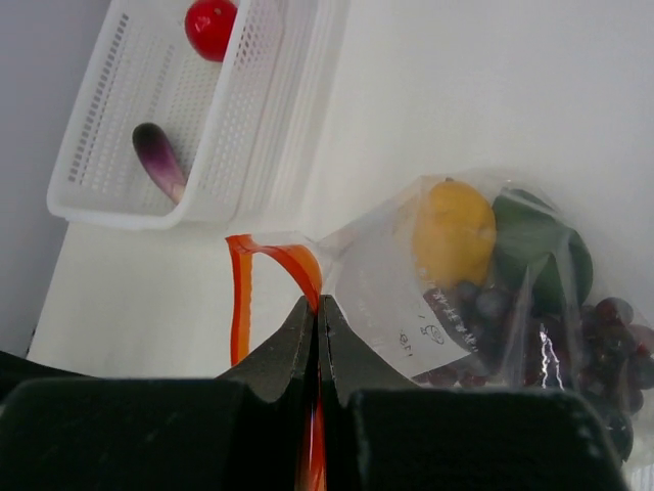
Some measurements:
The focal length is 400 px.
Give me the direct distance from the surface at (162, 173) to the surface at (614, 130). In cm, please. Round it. 48 cm
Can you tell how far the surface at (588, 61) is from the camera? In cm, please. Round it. 34 cm
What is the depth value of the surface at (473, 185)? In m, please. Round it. 0.36 m
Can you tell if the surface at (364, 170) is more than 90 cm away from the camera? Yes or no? no
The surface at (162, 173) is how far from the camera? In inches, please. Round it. 20 in
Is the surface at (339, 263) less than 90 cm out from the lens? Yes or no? yes
